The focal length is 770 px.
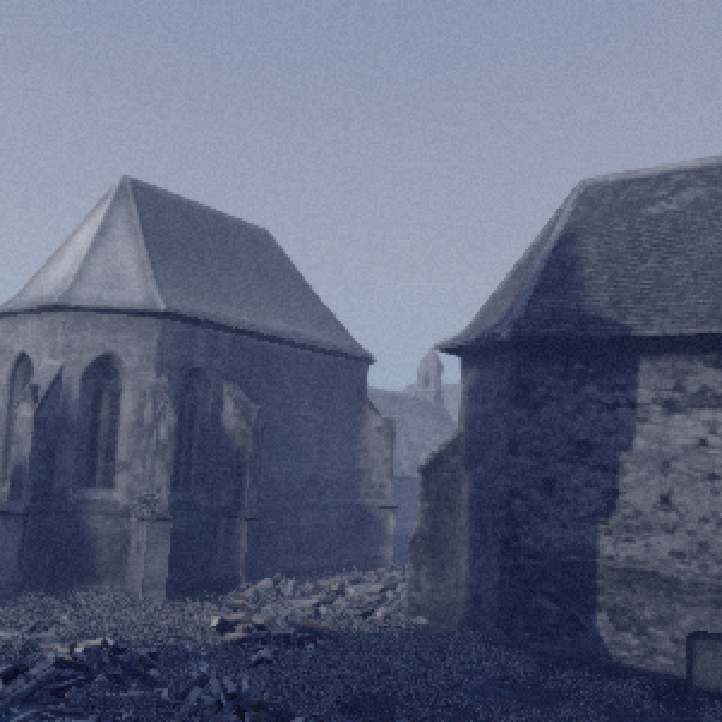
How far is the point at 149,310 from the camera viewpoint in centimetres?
1993

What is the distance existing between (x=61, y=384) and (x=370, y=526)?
12.6 m

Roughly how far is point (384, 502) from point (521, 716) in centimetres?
1412

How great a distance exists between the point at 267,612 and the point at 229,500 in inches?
189

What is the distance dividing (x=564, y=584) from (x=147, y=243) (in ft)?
46.8

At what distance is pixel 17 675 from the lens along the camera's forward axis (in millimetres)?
11744

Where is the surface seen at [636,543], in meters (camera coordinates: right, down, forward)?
(5.33, 3.63, 15.80)

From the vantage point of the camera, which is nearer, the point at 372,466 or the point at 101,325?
the point at 101,325

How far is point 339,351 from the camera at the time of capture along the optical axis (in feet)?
87.5

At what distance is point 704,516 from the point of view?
1524 centimetres

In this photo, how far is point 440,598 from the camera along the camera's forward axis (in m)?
20.0

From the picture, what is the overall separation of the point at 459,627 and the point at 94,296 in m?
12.7

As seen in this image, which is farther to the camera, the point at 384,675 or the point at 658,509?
the point at 658,509

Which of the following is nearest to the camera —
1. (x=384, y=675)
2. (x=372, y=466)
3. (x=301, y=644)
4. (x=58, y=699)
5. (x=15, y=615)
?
(x=58, y=699)

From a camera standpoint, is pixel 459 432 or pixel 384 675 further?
pixel 459 432

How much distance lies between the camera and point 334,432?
26.6 m

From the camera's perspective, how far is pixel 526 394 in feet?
57.3

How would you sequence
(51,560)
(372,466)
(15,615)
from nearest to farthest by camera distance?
(15,615), (51,560), (372,466)

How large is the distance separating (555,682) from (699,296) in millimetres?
8057

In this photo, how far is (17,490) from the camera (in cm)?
1803

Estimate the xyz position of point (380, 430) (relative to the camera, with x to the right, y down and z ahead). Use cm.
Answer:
(54, 256, 2789)

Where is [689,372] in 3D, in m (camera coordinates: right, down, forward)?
(6.27, 0.26, 15.69)

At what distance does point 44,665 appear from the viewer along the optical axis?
12209 mm
